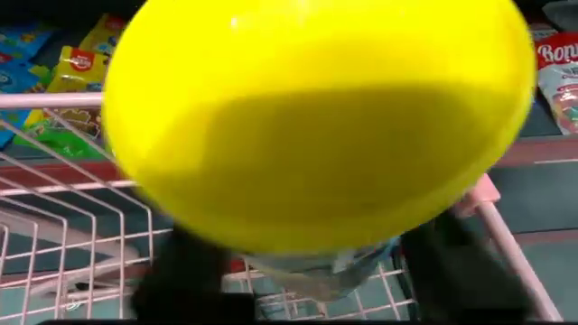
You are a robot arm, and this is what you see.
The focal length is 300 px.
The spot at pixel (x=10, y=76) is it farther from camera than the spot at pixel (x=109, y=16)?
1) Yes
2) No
2

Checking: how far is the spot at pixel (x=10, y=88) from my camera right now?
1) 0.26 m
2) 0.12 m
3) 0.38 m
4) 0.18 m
3

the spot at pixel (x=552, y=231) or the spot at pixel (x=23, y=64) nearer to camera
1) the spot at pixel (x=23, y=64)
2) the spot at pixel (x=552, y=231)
1

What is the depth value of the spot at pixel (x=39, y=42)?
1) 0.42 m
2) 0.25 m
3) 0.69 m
1

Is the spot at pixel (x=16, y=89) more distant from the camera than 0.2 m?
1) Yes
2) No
1

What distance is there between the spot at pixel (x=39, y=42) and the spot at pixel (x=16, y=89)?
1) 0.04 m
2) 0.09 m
2

